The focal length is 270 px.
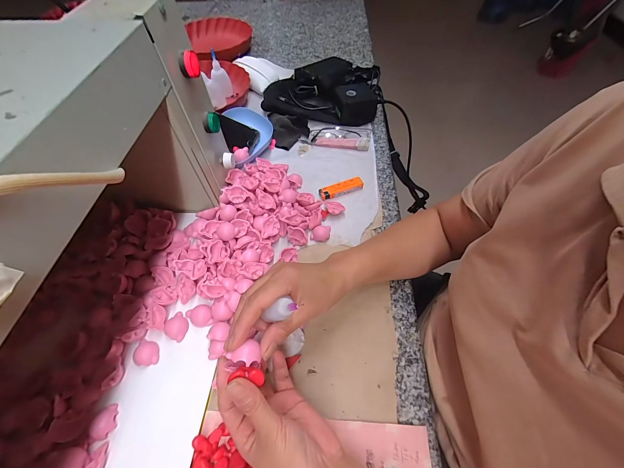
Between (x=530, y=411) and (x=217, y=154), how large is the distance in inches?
18.81

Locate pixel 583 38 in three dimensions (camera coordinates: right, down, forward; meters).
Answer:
(1.779, -1.280, 1.748)

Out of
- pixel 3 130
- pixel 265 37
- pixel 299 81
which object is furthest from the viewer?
pixel 265 37

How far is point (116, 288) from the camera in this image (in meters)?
0.376

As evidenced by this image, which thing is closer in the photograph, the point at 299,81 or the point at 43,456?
the point at 43,456

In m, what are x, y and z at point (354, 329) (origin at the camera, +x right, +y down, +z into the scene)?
(0.057, 0.129, 0.359)

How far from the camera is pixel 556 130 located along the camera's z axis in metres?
0.226

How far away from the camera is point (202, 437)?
28.6cm

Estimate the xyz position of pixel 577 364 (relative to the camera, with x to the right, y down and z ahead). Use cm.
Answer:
(17.7, 8.7, 17.8)

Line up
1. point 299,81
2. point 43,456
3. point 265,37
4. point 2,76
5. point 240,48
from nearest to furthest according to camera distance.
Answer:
point 2,76 → point 43,456 → point 299,81 → point 240,48 → point 265,37

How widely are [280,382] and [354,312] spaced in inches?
5.32

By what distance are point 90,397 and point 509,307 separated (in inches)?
17.70

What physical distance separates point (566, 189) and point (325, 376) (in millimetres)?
301

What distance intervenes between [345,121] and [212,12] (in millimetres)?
951

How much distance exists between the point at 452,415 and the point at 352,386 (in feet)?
0.366

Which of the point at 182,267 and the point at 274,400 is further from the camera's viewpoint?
the point at 182,267

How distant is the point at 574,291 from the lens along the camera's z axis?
19.1 centimetres

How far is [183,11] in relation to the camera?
43.15 inches

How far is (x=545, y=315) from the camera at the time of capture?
205 mm

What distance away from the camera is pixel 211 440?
28.7cm

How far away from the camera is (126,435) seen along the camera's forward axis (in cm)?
29.0

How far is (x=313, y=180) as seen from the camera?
51.7 centimetres
